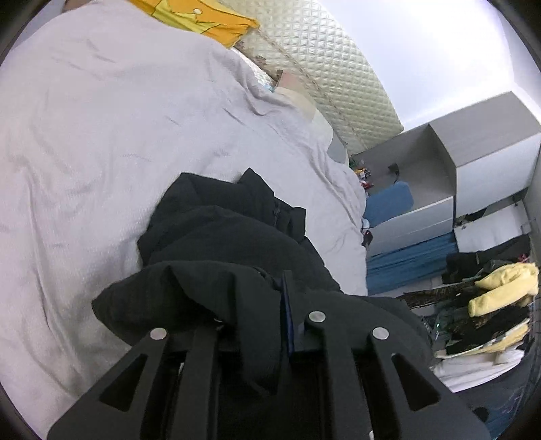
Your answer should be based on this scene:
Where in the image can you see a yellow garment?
[500, 288]

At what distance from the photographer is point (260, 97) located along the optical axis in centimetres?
60.1

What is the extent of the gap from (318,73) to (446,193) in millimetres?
1176

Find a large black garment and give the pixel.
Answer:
(222, 244)

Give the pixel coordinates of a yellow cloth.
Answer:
[196, 17]

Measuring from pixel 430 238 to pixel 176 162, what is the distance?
2.059 meters

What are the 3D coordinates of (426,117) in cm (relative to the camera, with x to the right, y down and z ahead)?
(112.1, -75.3, 100.9)

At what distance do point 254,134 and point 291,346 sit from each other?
61.1cm

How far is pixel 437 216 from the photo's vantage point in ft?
4.001

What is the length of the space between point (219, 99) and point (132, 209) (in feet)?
1.285

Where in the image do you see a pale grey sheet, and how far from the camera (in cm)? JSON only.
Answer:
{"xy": [101, 135], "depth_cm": 24.2}

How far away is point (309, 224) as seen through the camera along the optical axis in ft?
2.204

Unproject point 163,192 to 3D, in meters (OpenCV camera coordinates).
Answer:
(-0.173, -0.051, 0.314)

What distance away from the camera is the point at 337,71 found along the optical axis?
2.781 ft

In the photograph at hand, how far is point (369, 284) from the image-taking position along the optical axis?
1825 millimetres

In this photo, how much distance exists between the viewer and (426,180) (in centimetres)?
121.7

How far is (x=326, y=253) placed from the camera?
0.702m

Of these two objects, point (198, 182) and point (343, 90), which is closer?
point (198, 182)

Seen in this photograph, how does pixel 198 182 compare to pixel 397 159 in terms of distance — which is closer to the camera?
pixel 198 182

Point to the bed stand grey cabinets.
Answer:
(473,162)

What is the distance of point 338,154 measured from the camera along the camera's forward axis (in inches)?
39.56

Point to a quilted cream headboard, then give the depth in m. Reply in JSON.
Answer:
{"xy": [331, 68], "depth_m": 0.833}
